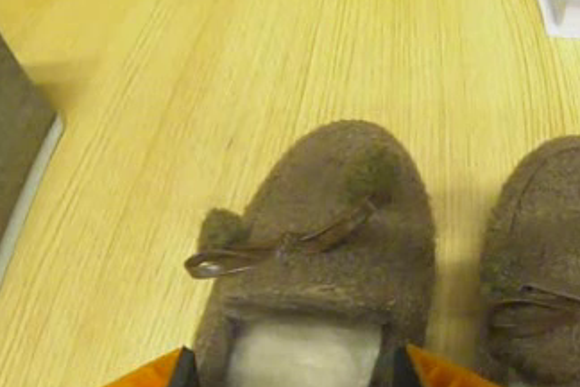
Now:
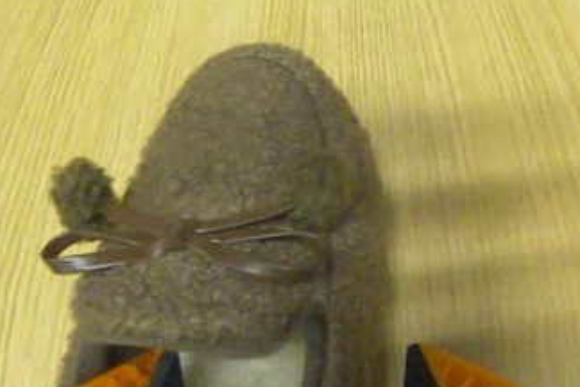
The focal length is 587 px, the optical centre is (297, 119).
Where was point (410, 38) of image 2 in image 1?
out of view
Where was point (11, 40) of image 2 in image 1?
[259, 86]
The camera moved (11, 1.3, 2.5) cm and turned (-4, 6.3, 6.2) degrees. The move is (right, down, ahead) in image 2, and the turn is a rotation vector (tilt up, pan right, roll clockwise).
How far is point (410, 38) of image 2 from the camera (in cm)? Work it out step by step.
Same point in image 1: out of view, so can't triangulate
Depth ~ 28.3 cm
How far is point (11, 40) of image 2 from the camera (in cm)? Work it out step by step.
Same point in image 1: (259, 86)
Lens distortion: too large to triangulate
Depth ~ 32.9 cm
